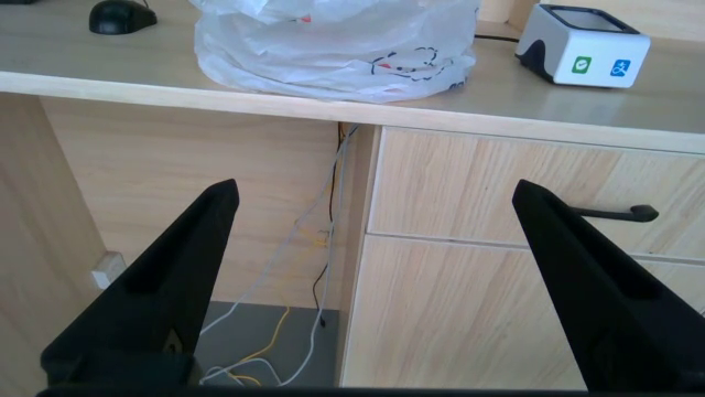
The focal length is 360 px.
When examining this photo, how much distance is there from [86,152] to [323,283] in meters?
0.693

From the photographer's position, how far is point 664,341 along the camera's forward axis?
0.067m

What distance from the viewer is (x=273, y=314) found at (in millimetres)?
1128

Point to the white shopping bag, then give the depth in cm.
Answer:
[329, 44], 26.4 cm

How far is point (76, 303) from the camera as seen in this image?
97.0 centimetres

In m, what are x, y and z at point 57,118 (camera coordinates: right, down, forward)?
(-0.639, -0.200, 0.791)

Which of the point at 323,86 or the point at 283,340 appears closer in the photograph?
the point at 323,86

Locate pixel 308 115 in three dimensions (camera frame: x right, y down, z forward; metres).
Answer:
(-0.033, -0.081, 0.314)

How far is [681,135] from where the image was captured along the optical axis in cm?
29.9

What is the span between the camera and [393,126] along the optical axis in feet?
1.009

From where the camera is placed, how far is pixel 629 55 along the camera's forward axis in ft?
1.186

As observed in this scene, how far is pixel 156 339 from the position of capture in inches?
2.84

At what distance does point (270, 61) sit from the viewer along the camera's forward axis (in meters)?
0.270

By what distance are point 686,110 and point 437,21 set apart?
274 millimetres

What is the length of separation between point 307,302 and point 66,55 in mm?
921

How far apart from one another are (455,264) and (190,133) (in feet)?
2.182

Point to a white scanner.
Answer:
[583, 46]

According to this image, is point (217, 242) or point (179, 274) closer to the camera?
point (179, 274)

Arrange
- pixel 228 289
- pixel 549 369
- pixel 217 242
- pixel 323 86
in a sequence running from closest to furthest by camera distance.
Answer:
pixel 217 242 → pixel 323 86 → pixel 549 369 → pixel 228 289
